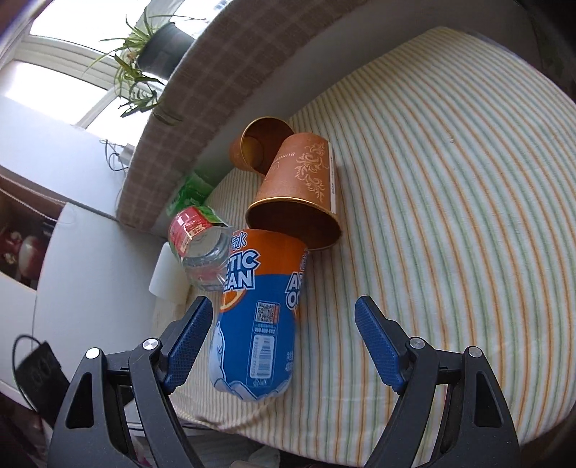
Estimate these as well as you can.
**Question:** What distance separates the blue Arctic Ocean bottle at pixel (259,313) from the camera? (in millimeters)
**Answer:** ~134 millimeters

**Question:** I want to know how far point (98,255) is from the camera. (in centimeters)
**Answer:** ~47.7 centimeters

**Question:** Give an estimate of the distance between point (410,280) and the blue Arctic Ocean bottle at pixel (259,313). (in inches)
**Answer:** ~3.8 inches

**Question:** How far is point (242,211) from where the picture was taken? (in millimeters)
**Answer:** ~305 millimeters

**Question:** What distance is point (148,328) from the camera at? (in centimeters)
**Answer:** ~51.5 centimeters

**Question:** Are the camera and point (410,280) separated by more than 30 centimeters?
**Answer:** no

